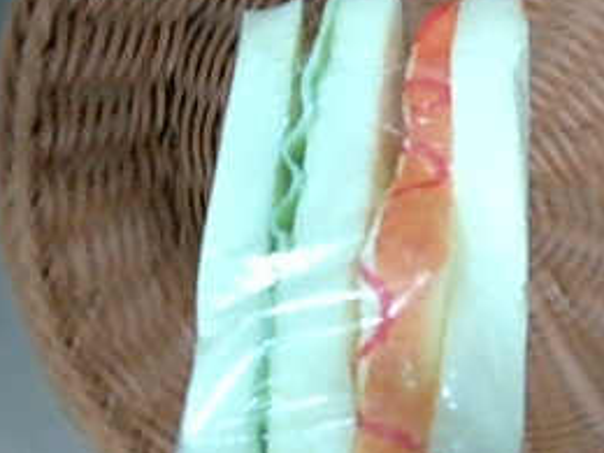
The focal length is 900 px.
[INFO] point (261, 275) depth (from camera): 11.9 centimetres
[INFO] sandwich pixel: (354, 342)
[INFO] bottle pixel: Can't see any bottle
